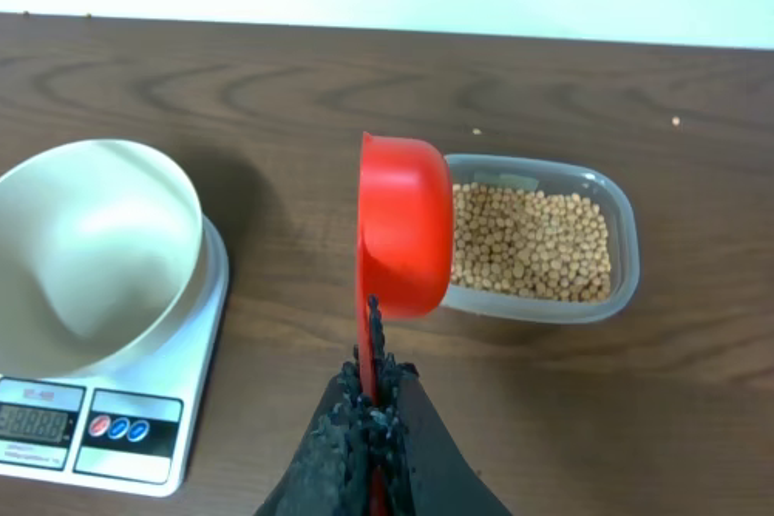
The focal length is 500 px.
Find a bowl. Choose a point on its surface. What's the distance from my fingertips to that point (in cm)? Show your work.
Where the fingertips would meet: pixel (357, 419), depth ≈ 9.5 cm
Bowl: pixel (70, 260), depth ≈ 38.1 cm
Ahead = object depth - fingertip depth = 38.1 - 9.5 = 28.6 cm
Right of the fingertips ≈ -22.0 cm
Down from the fingertips ≈ -1.6 cm
Straight-line distance = √(ahead² + right² + down²) = √(28.6² + (-22.0)² + (-1.6)²) = 36.1 cm
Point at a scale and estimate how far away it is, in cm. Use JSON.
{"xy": [90, 431], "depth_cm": 34.5}
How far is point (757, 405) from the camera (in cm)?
35.8
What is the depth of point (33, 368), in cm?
30.1
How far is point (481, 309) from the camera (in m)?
0.33
